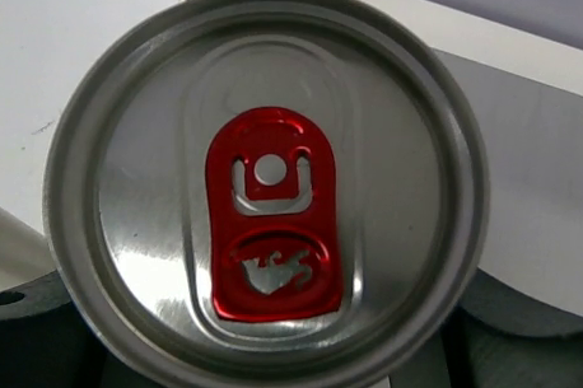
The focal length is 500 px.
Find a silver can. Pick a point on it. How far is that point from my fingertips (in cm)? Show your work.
Where the fingertips would meet: pixel (289, 211), depth ≈ 14.9 cm
Silver can: pixel (269, 227), depth ≈ 7.3 cm
Forward = object depth − fingertip depth = 7.3 − 14.9 = -7.6 cm
Right of the fingertips ≈ 0.0 cm
Down from the fingertips ≈ -0.7 cm
Straight-line distance = √(forward² + right² + down²) = √((-7.6)² + 0.0² + (-0.7)²) = 7.6 cm
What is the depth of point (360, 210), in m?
0.075
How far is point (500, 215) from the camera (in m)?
0.236
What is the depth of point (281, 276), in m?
0.072
